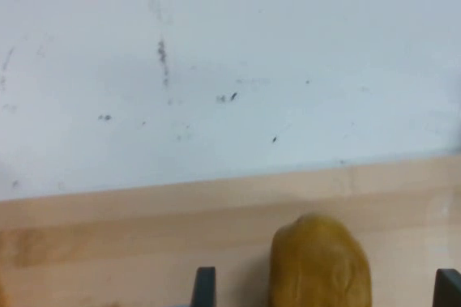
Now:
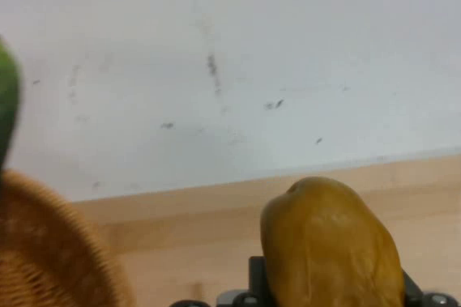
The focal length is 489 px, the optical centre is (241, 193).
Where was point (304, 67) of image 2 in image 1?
[262, 57]
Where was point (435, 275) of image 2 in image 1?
[398, 296]
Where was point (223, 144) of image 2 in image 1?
[167, 140]
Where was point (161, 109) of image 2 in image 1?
[100, 99]
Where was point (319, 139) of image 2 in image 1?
[275, 137]
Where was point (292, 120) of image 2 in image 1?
[247, 115]
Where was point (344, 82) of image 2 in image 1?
[307, 75]
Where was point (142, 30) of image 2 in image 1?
[85, 12]
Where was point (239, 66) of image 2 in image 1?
[190, 54]
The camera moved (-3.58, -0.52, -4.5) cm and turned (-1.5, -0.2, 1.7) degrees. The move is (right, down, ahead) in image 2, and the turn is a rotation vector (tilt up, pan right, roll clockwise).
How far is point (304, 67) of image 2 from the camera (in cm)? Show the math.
In image 1: (262, 57)
Lens distortion: small
Without the rotation = (262, 57) rotated by (1.5, 0.2, -1.7) degrees = (260, 42)
Disparity in x = 260 - 304 = -44 px
Pixels from centre = 260 - 241 = 19 px
Depth = (focal length * move right - pixels from centre * move ahead) / disparity = (489 * (-3.58) - 19 * (-4.5)) / (-44) = (-1750.62 - (-85.5)) / (-44) = -1665.12 / (-44) = 37.8 cm
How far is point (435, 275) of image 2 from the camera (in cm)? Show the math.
In image 1: (398, 296)
Lens distortion: small
Without the rotation = (398, 296) rotated by (1.5, 0.2, -1.7) degrees = (402, 278)
Disparity in x = 402 - 435 = -33 px
Pixels from centre = 402 - 241 = 161 px
Depth = (focal length * move right - pixels from centre * move ahead) / disparity = (489 * (-3.58) - 161 * (-4.5)) / (-33) = (-1750.62 - (-724.5)) / (-33) = -1026.12 / (-33) = 31.1 cm
